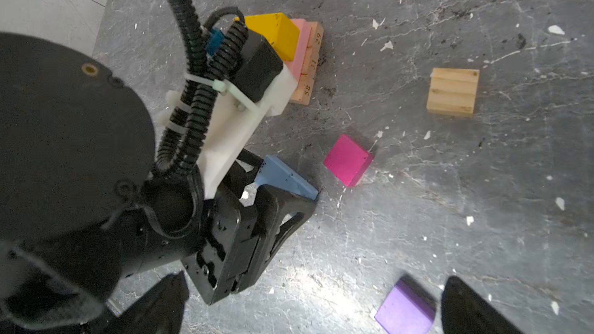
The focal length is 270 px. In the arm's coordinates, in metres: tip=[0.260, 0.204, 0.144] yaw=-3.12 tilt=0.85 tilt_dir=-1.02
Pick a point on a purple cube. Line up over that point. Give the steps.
Purple cube: pixel (403, 314)
Where the gripper would land: (397, 240)
Gap right in the image ≈ 0.003 m
Gap up in the image ≈ -0.043 m
Image right, in the arm's axes = (cos(yaw), sin(yaw)) = (cos(-3.12), sin(-3.12)) = (-1.000, -0.022)
Image up, in the arm's axes = (-sin(yaw), cos(yaw)) = (0.022, -1.000)
Move = gap right × image right + gap up × image up = 0.003 × (-1.000, -0.022) + (-0.043) × (0.022, -1.000) = (-0.004, 0.043) m
New position = tip + move = (0.260, 0.204) + (-0.004, 0.043) = (0.256, 0.247) m
Distance to move = √((-0.004)² + 0.043²) = 0.043 m
Lined up before moving (within 0.02 m)? 0.043 ≥ 0.02, so no
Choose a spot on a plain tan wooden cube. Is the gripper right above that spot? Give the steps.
Plain tan wooden cube: pixel (452, 91)
Where the gripper would land: (397, 240)
Gap right in the image ≈ 0.050 m
Gap up in the image ≈ 0.097 m
Image right, in the arm's axes = (cos(yaw), sin(yaw)) = (cos(-3.12), sin(-3.12)) = (-1.000, -0.022)
Image up, in the arm's axes = (-sin(yaw), cos(yaw)) = (0.022, -1.000)
Move = gap right × image right + gap up × image up = 0.050 × (-1.000, -0.022) + 0.097 × (0.022, -1.000) = (-0.048, -0.098) m
New position = tip + move = (0.260, 0.204) + (-0.048, -0.098) = (0.212, 0.106) m
Distance to move = √((-0.048)² + (-0.098)²) = 0.109 m
Lined up (within 0.02 m)? 0.109 ≥ 0.02, so no
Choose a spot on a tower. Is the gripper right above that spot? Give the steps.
Tower: pixel (306, 70)
Where the gripper would land: (397, 240)
Gap right in the image ≈ -0.069 m
Gap up in the image ≈ 0.141 m
Image right, in the arm's axes = (cos(yaw), sin(yaw)) = (cos(-3.12), sin(-3.12)) = (-1.000, -0.022)
Image up, in the arm's axes = (-sin(yaw), cos(yaw)) = (0.022, -1.000)
Move = gap right × image right + gap up × image up = -0.069 × (-1.000, -0.022) + 0.141 × (0.022, -1.000) = (0.072, -0.139) m
New position = tip + move = (0.260, 0.204) + (0.072, -0.139) = (0.332, 0.065) m
Distance to move = √(0.072² + (-0.139)²) = 0.157 m
Lined up (within 0.02 m)? 0.157 ≥ 0.02, so no
